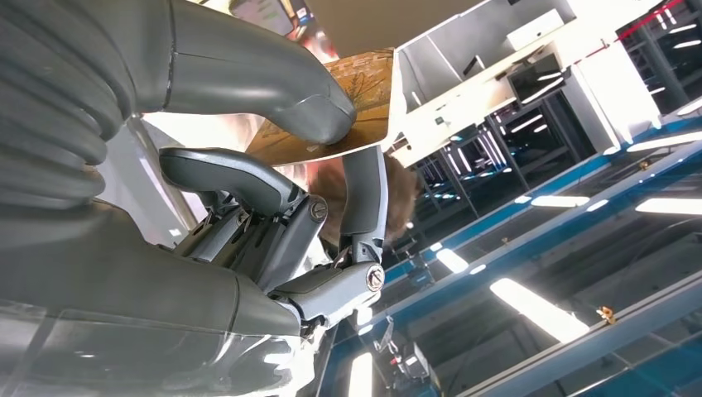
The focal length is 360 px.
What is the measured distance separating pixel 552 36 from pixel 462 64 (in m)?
0.604

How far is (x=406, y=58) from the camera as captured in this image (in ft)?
8.373

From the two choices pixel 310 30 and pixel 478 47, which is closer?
pixel 310 30

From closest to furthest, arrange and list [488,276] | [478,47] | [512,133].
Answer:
[478,47], [488,276], [512,133]

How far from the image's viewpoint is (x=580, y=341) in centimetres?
209.7

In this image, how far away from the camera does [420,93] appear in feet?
8.295

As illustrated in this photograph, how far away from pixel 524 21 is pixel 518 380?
2371 mm

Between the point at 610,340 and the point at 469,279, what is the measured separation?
1.540 metres

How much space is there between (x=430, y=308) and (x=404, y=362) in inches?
67.50

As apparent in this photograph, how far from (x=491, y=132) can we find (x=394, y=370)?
15.034 ft

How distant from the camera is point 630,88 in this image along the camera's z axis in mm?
4372

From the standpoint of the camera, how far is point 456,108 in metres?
2.714

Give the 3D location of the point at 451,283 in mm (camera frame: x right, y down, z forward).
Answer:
(1027, 805, 3582)

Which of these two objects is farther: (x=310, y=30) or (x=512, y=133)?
(x=512, y=133)

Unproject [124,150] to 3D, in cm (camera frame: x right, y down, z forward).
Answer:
(-86.1, -20.1, 135.5)

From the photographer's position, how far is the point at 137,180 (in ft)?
4.382

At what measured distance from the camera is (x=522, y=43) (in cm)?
233.1

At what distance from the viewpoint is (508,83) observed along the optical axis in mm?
2635

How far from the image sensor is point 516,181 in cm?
549.6

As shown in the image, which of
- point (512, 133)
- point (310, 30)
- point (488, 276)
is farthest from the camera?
point (512, 133)

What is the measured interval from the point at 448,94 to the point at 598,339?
178.3 centimetres

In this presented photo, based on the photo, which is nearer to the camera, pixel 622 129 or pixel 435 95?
pixel 435 95

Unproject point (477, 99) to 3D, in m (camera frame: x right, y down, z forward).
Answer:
(0.965, -0.783, 2.682)
